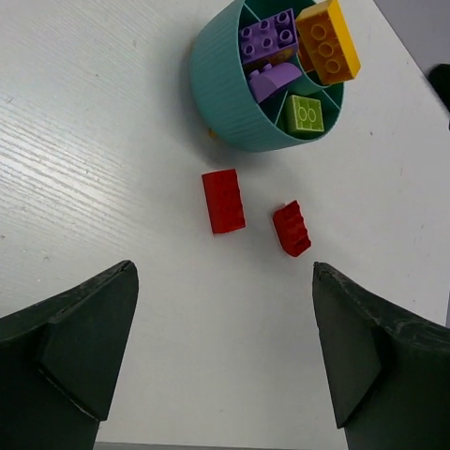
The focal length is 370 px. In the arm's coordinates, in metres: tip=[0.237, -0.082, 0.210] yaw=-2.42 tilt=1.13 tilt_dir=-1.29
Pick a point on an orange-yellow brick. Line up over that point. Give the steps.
Orange-yellow brick: at (322, 25)
Going straight down, the gripper lands at: (67, 262)
Gap right in the image ≈ 0.141 m
Gap up in the image ≈ 0.189 m
Image right, in the arm's axes = (cos(yaw), sin(yaw)) = (cos(-2.42), sin(-2.42)) = (-0.751, -0.661)
Image up, in the arm's axes = (-sin(yaw), cos(yaw)) = (0.661, -0.751)
Move = gap right × image right + gap up × image up = 0.141 × (-0.751, -0.661) + 0.189 × (0.661, -0.751) = (0.019, -0.235) m
New position = tip + move = (0.237, -0.082) + (0.019, -0.235) = (0.256, -0.317) m
Distance to move = √(0.019² + (-0.235)²) = 0.236 m
Lined up to begin with (within 0.02 m)? 0.236 ≥ 0.02, so no
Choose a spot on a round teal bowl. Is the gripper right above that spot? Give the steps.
Round teal bowl: at (248, 126)
Going straight down, the gripper lands at: (67, 262)
Gap right in the image ≈ 0.130 m
Gap up in the image ≈ 0.123 m
Image right, in the arm's axes = (cos(yaw), sin(yaw)) = (cos(-2.42), sin(-2.42)) = (-0.751, -0.661)
Image up, in the arm's axes = (-sin(yaw), cos(yaw)) = (0.661, -0.751)
Move = gap right × image right + gap up × image up = 0.130 × (-0.751, -0.661) + 0.123 × (0.661, -0.751) = (-0.016, -0.178) m
New position = tip + move = (0.237, -0.082) + (-0.016, -0.178) = (0.221, -0.260) m
Distance to move = √((-0.016)² + (-0.178)²) = 0.179 m
Lined up (within 0.02 m)? 0.179 ≥ 0.02, so no
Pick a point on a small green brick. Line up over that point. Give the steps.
Small green brick: at (303, 110)
Going straight down, the gripper lands at: (67, 262)
Gap right in the image ≈ 0.179 m
Gap up in the image ≈ 0.144 m
Image right, in the arm's axes = (cos(yaw), sin(yaw)) = (cos(-2.42), sin(-2.42)) = (-0.751, -0.661)
Image up, in the arm's axes = (-sin(yaw), cos(yaw)) = (0.661, -0.751)
Move = gap right × image right + gap up × image up = 0.179 × (-0.751, -0.661) + 0.144 × (0.661, -0.751) = (-0.039, -0.226) m
New position = tip + move = (0.237, -0.082) + (-0.039, -0.226) = (0.198, -0.308) m
Distance to move = √((-0.039)² + (-0.226)²) = 0.229 m
Lined up to begin with (within 0.02 m)? 0.229 ≥ 0.02, so no
